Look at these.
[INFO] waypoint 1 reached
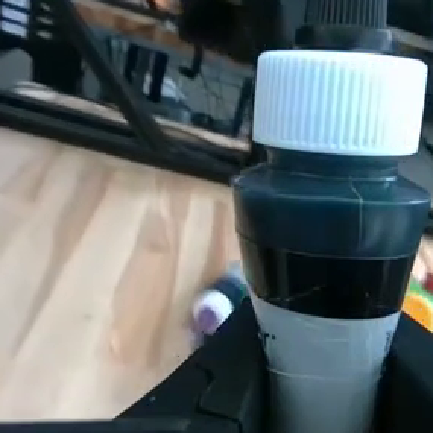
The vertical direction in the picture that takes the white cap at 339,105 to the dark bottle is down.
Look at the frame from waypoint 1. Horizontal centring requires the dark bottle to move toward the left.
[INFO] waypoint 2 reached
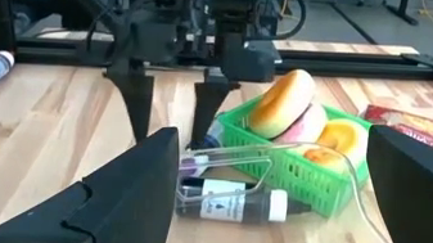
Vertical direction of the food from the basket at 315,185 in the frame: up
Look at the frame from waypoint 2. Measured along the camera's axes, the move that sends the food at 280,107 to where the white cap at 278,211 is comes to 0.007 m to the left, 0.087 m down and 0.052 m back.
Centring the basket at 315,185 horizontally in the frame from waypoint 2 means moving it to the left.
